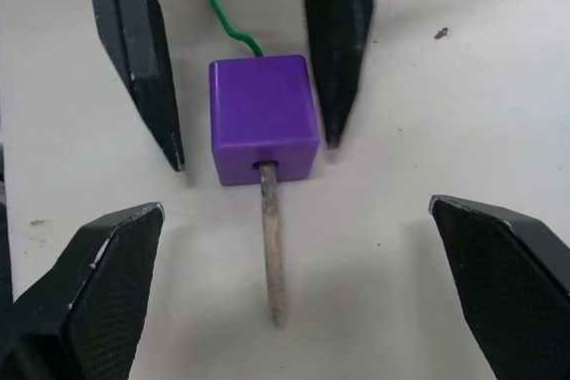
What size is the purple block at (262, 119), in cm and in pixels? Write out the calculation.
Actual span ~ 2.8 cm
Endpoints: (212, 123), (315, 115)
Apparent span = sqrt((315 - 212)**2 + (123 - 115)**2) = 103 px
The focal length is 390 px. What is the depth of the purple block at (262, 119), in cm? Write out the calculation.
Distance from the camera = focal length * actual span / apparent span = 390 * 2.8 / 103 = 10.6 cm
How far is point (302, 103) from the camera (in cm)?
10.7
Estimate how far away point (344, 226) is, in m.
0.119
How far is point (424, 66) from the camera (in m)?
0.140
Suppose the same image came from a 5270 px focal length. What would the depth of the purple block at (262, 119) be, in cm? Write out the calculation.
Distance from the camera = focal length * actual span / apparent span = 5270 * 2.8 / 103 = 143.3 cm
